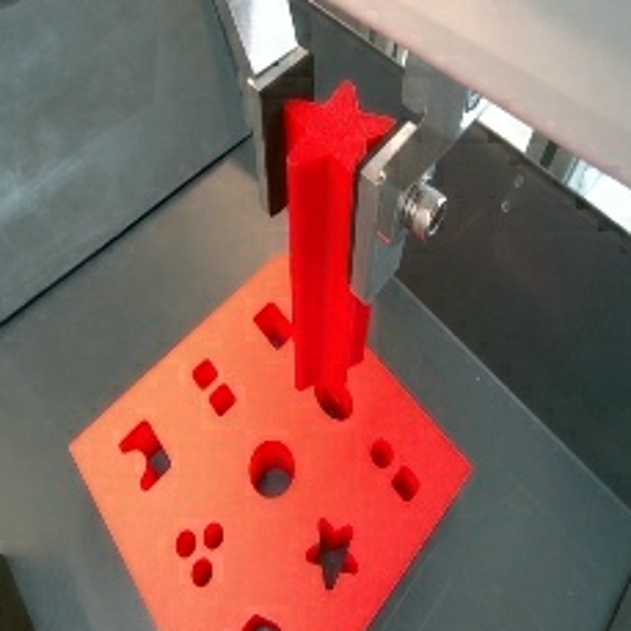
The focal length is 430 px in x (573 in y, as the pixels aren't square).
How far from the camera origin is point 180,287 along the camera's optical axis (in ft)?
1.539

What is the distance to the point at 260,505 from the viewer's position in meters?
0.323

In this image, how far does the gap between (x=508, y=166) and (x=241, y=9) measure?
282 mm

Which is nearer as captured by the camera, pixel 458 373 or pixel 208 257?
pixel 458 373

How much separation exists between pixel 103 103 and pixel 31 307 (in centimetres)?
18.4

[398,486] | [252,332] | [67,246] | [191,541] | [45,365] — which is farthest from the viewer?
[67,246]

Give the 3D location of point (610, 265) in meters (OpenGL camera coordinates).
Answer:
(0.213, 0.027, -0.314)

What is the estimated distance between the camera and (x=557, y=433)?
1.333 ft

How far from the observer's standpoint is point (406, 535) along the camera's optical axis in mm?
318

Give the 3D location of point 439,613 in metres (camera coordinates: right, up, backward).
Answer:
(0.099, -0.179, -0.342)

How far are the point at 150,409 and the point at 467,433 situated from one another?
287 mm

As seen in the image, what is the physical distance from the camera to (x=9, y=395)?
15.90 inches

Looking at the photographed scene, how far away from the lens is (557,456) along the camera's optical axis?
0.402 m

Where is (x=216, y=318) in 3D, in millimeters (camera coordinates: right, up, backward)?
(-92, -2, -395)

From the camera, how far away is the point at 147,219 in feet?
1.671

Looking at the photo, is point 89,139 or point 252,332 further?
point 89,139

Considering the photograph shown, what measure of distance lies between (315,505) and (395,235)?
0.802 ft

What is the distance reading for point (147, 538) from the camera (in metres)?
0.310

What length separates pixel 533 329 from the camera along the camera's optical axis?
38.2 centimetres

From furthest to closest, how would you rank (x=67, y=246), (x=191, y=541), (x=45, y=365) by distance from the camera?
1. (x=67, y=246)
2. (x=45, y=365)
3. (x=191, y=541)

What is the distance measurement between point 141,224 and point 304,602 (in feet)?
1.212

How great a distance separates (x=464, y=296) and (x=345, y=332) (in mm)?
299
